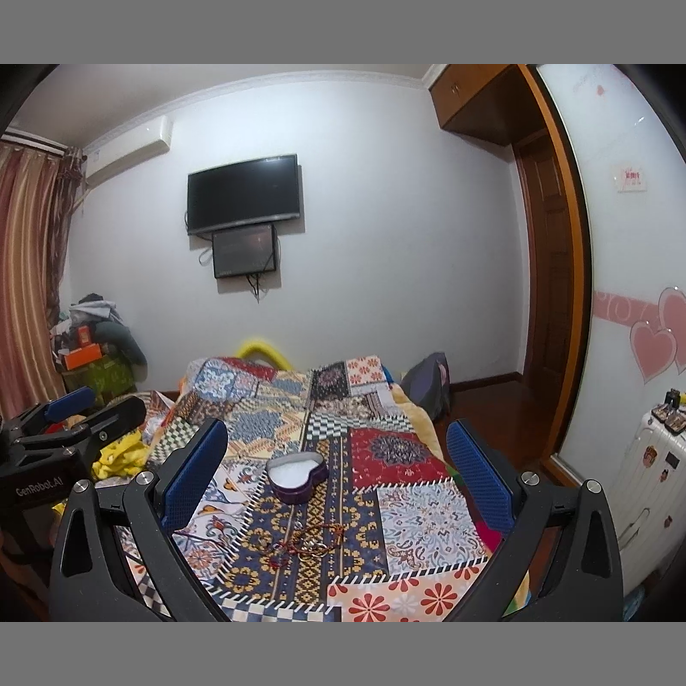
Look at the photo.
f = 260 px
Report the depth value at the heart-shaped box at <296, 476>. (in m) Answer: 0.38
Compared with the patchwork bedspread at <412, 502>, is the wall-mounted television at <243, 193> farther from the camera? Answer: yes
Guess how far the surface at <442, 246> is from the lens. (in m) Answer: 1.59
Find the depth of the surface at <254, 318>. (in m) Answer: 1.61
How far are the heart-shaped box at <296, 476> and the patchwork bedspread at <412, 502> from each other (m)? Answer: 0.18
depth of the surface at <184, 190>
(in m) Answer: 1.34
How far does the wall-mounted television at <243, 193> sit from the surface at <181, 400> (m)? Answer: 1.25
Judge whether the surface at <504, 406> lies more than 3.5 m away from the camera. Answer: no
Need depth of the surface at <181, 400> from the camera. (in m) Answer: 0.78
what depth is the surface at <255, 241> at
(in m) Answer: 1.43
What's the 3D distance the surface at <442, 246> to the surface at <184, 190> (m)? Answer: 1.80
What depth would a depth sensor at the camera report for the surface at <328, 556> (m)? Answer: 0.24
